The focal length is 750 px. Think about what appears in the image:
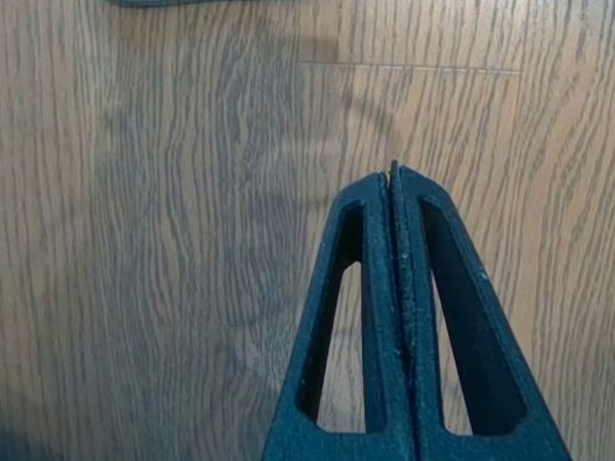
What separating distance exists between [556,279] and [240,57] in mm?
240

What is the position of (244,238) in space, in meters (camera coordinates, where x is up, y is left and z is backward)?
(-0.004, 0.041, -0.468)

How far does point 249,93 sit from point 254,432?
0.778 feet

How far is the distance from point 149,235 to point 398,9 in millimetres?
205

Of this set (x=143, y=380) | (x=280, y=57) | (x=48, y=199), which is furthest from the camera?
(x=143, y=380)

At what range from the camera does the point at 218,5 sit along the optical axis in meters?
0.417

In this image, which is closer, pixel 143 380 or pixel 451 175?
pixel 451 175

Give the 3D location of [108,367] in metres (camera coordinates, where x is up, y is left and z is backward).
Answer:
(-0.093, 0.136, -0.508)

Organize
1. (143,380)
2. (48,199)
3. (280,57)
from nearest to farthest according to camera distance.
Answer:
(280,57) < (48,199) < (143,380)

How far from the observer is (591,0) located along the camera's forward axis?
0.406 m

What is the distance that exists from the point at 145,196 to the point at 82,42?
9.7 centimetres

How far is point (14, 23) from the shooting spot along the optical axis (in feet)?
1.399

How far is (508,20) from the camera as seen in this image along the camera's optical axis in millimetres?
411

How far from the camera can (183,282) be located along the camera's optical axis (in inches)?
18.94

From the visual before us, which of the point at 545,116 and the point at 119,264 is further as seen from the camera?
the point at 119,264

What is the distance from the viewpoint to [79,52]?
1.413 feet

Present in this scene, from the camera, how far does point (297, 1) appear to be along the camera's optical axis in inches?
16.29

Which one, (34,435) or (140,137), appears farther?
(34,435)

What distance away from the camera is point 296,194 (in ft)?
1.494

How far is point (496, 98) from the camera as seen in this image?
428mm

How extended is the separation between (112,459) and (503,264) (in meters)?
0.308

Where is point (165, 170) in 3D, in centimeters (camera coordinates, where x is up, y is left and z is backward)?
(3.7, 8.7, -45.4)

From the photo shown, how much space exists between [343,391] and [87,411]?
17.9 cm
